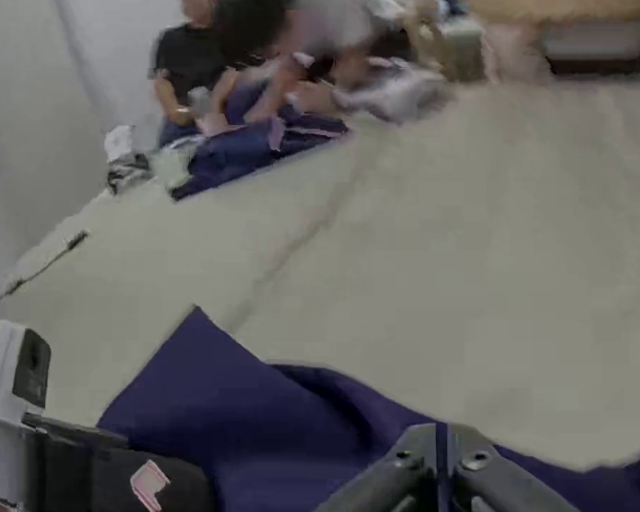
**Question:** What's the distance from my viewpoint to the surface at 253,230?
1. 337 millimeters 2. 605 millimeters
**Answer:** 2

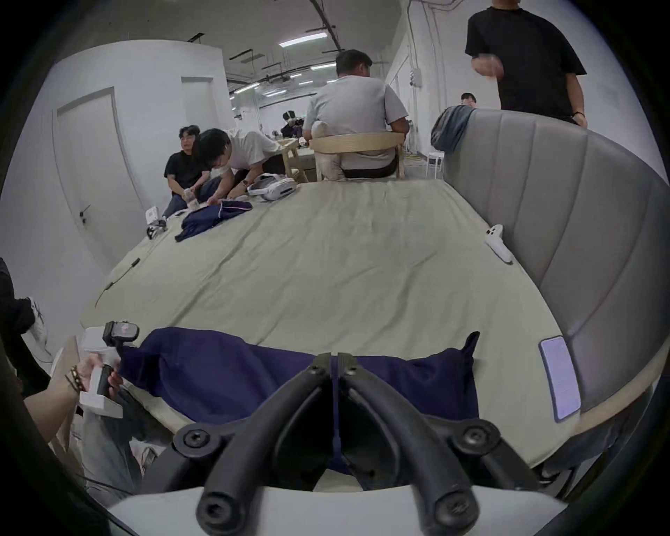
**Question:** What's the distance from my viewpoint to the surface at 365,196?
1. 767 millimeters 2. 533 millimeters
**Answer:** 1

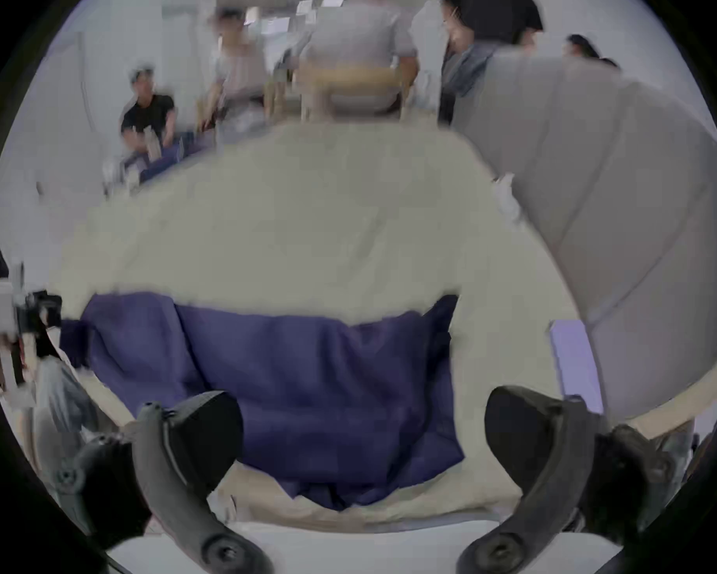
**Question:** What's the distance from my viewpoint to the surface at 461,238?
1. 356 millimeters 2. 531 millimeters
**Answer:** 1

